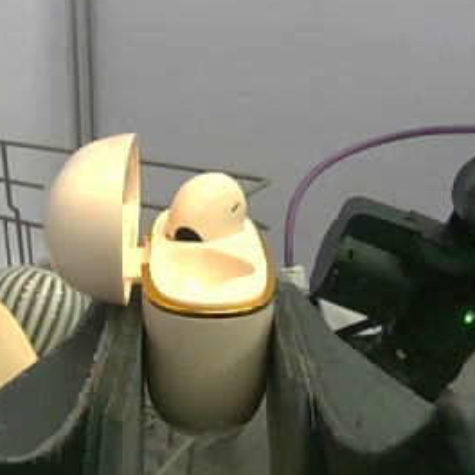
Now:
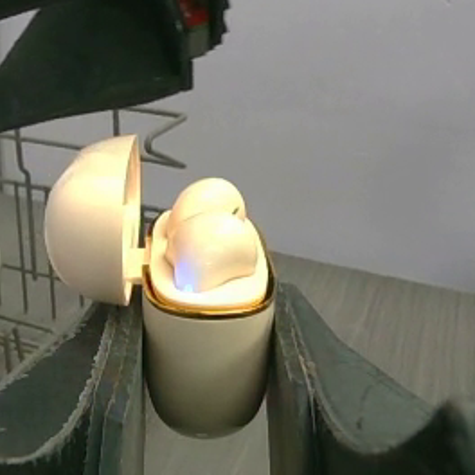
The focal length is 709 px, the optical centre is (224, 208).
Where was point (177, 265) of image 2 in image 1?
moved
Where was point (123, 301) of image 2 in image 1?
on the gripper
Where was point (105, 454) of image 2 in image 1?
on the gripper
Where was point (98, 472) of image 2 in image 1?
on the gripper
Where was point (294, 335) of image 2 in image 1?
on the gripper
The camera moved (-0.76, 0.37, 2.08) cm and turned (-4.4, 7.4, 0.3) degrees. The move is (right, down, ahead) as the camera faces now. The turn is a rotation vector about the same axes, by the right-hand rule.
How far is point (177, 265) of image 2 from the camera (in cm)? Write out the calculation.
Same point in image 1: it moved, so can't triangulate
Depth by eye ≈ 11.6 cm
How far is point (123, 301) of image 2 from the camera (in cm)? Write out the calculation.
Same point in image 1: it moves with the camera, so can't triangulate
Depth by eye ≈ 11.8 cm
